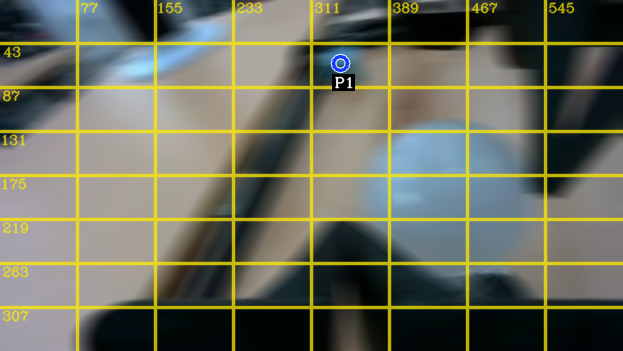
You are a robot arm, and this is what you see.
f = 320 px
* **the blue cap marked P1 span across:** 4.7 cm
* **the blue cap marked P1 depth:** 44.1 cm
